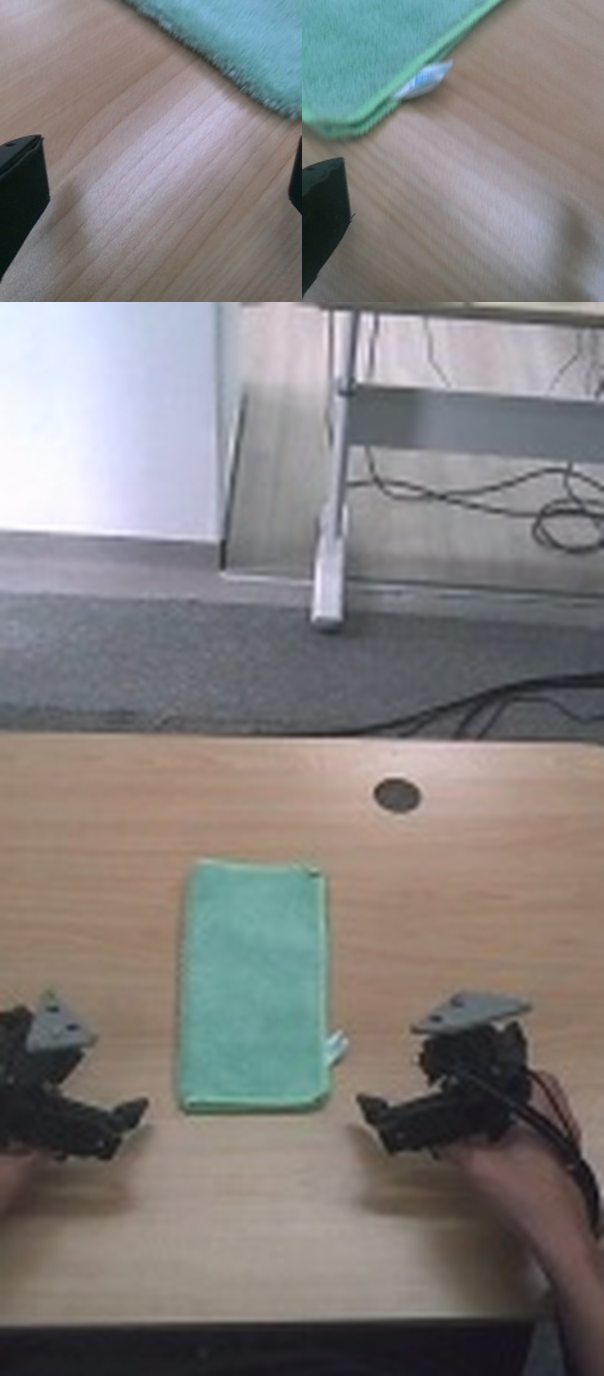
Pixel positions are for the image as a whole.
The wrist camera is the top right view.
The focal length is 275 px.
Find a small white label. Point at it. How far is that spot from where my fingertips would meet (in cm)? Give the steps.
Where the fingertips would meet: at (477, 166), depth ~ 11.2 cm
Small white label: at (425, 78), depth ~ 13.4 cm
Ahead = object depth - fingertip depth = 13.4 - 11.2 = 2.2 cm
Right of the fingertips ~ -2.4 cm
Down from the fingertips ~ -4.2 cm
Total distance = sqrt(ahead**2 + right**2 + down**2) = sqrt(2.2**2 + (-2.4)**2 + (-4.2)**2) = 5.3 cm
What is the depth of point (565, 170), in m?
0.123
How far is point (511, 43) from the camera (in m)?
0.153
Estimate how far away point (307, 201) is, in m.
0.065
